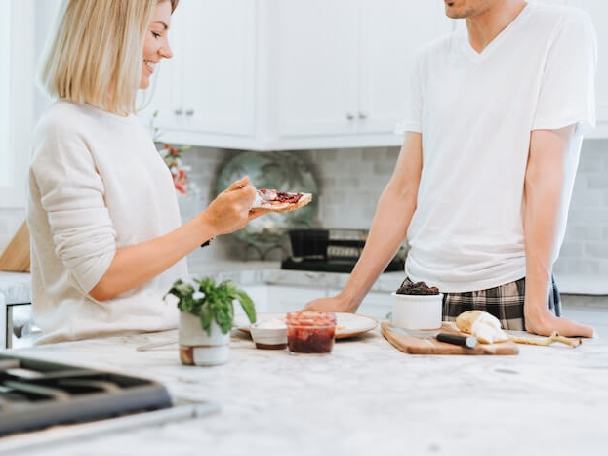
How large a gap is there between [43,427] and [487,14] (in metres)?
1.61

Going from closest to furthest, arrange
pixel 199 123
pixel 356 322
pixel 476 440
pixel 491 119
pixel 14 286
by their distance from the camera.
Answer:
pixel 476 440
pixel 356 322
pixel 491 119
pixel 14 286
pixel 199 123

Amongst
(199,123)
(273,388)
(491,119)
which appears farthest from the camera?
(199,123)

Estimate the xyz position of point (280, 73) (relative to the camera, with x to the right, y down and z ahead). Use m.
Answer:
(-0.11, -0.73, 3.93)

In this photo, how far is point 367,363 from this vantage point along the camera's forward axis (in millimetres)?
1390

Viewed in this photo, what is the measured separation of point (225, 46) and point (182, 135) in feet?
1.60

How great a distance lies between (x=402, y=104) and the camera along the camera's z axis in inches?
141

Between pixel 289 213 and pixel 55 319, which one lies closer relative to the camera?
pixel 55 319

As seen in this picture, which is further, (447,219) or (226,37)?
(226,37)

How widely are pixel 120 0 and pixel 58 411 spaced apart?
3.58ft

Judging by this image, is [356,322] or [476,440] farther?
[356,322]

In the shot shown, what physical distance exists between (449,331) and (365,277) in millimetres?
495

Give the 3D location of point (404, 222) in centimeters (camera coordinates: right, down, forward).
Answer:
(27, -2, 226)

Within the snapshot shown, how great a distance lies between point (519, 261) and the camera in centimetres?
202

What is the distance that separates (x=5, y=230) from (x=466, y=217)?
197cm

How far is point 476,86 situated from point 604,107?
4.14ft

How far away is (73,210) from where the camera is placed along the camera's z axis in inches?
62.4

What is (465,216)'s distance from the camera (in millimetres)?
2080

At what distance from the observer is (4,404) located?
92cm

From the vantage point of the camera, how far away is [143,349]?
1.48 m

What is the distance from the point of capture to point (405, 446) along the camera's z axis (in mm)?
913

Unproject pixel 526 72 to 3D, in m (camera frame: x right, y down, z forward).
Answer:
(0.56, -0.39, 2.08)

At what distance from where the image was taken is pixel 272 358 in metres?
1.42
